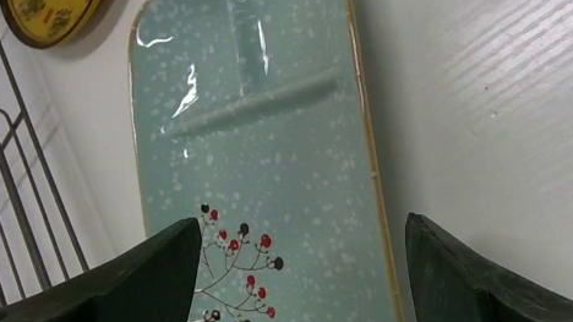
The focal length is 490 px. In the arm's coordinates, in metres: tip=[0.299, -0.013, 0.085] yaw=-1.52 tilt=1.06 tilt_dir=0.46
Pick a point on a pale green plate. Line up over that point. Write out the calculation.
Pale green plate: pixel (252, 129)
Going straight down, the gripper lands at: (372, 219)
Gap right in the picture ≈ -0.065 m
Gap up in the picture ≈ 0.040 m
Picture right, in the arm's axes = (cos(yaw), sin(yaw)) = (cos(-1.52), sin(-1.52)) = (0.051, -0.999)
Picture up, in the arm's axes = (-sin(yaw), cos(yaw)) = (0.999, 0.051)
Move = gap right · picture right + gap up · picture up = -0.065 · (0.051, -0.999) + 0.040 · (0.999, 0.051) = (0.037, 0.067) m
Goal = tip + move = (0.299, -0.013) + (0.037, 0.067) = (0.336, 0.054) m
Distance to move = √(0.037² + 0.067²) = 0.077 m
Already lined up (within 0.02 m)? 0.077 ≥ 0.02, so no
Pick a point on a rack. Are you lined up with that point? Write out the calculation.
Rack: pixel (3, 243)
Going straight down, the gripper lands at: (372, 219)
Gap right in the picture ≈ -0.347 m
Gap up in the picture ≈ -0.028 m
Picture right, in the arm's axes = (cos(yaw), sin(yaw)) = (cos(-1.52), sin(-1.52)) = (0.051, -0.999)
Picture up, in the arm's axes = (-sin(yaw), cos(yaw)) = (0.999, 0.051)
Move = gap right · picture right + gap up · picture up = -0.347 · (0.051, -0.999) + (-0.028) · (0.999, 0.051) = (-0.046, 0.345) m
Goal = tip + move = (0.299, -0.013) + (-0.046, 0.345) = (0.253, 0.332) m
Distance to move = √((-0.046)² + 0.345²) = 0.348 m
Lined up (within 0.02 m)? 0.348 ≥ 0.02, so no
